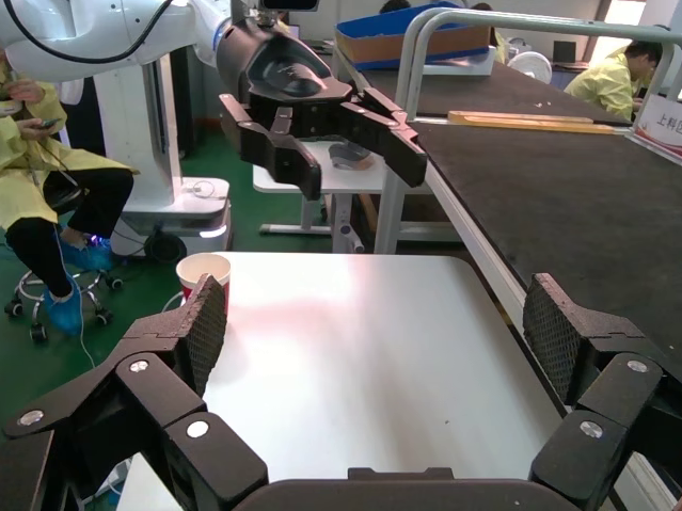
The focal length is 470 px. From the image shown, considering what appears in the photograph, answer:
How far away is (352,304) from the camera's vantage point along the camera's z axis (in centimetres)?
85.9

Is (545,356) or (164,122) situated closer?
(545,356)

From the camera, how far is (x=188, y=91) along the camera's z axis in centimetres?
336.7

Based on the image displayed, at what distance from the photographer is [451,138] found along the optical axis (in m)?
1.032

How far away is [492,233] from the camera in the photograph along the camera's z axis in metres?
0.651

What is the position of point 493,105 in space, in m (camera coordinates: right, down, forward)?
(0.437, -0.431, 1.332)

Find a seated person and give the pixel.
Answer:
(4,138)

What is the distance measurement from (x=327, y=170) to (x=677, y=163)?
946mm

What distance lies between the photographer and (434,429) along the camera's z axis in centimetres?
63.3

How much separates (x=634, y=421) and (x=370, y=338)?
712mm

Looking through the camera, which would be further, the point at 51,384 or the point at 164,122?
the point at 164,122

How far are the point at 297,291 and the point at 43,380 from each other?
1322 millimetres

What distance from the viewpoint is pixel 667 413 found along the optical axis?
3.64 inches

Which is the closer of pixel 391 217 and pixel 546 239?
pixel 546 239

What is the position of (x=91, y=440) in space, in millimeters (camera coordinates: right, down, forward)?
(-50, 37, 92)

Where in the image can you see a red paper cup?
(203, 268)

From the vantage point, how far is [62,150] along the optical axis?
1.840m

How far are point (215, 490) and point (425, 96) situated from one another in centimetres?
144.4

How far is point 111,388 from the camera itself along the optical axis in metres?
0.100

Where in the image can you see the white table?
(367,352)
